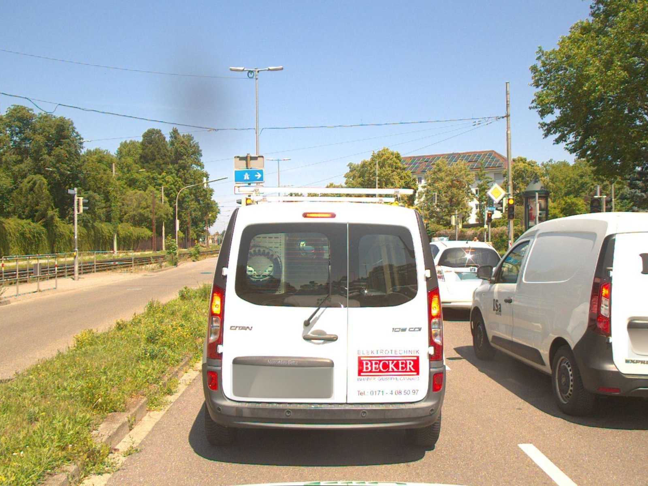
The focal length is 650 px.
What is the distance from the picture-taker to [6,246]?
4791 centimetres

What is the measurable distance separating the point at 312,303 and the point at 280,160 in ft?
186

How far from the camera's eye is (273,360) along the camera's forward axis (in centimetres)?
439

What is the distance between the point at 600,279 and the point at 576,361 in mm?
748

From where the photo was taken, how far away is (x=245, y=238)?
14.6 ft

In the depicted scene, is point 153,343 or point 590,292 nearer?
point 590,292

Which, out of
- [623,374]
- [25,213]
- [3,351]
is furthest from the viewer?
[25,213]

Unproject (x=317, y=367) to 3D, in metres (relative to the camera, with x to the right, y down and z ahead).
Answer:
(-0.04, 0.80, 4.39)

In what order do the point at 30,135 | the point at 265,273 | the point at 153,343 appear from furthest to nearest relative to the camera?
1. the point at 30,135
2. the point at 153,343
3. the point at 265,273

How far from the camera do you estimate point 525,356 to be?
7.23 metres

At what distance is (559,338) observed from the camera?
631 centimetres

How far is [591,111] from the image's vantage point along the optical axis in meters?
43.4

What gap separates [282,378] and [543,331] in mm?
3378

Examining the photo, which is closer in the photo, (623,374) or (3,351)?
(623,374)

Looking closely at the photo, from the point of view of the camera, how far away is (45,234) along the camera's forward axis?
55.4 metres

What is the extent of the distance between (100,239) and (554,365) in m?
71.6

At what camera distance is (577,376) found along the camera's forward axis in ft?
19.2

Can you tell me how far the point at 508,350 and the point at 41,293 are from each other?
53.1 ft

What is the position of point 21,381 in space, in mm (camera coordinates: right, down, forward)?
(-2934, 1281, 6337)

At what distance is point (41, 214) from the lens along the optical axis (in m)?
54.7

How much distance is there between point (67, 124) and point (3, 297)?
54.2m

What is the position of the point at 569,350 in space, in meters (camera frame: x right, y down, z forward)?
(2.25, 0.94, 6.00)

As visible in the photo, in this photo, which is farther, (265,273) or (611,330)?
(611,330)
